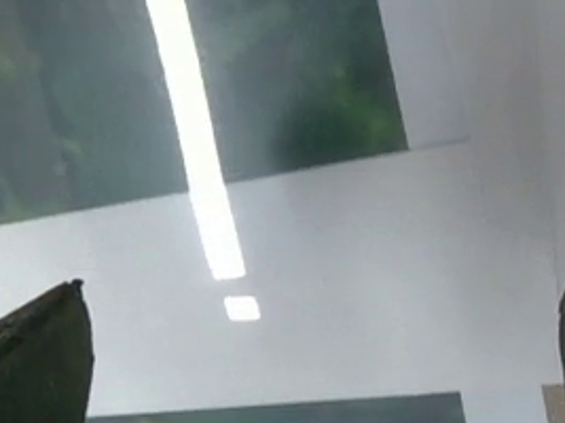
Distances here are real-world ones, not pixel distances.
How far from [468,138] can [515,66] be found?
0.016 m

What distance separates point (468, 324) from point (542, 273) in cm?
1.9

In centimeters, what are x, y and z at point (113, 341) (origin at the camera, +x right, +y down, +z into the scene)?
(-3.7, 2.9, 21.0)

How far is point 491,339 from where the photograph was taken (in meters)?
0.174

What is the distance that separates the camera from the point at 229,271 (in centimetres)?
19.1

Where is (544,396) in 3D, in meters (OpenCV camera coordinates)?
(0.051, 0.036, 0.175)

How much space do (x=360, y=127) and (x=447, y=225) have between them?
0.95 inches

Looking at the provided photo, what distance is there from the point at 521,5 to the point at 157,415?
0.410 feet

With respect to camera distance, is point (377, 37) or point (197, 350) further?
point (197, 350)

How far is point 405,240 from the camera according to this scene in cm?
17.3

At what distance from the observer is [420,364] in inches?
7.18

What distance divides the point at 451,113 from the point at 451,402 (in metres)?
0.061

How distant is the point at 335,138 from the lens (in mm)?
170

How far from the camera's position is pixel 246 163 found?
0.587ft

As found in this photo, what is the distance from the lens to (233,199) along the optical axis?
0.183 metres

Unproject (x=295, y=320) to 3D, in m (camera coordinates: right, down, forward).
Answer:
(0.003, 0.022, 0.189)

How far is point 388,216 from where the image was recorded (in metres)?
0.172

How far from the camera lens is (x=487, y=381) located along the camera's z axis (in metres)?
0.178
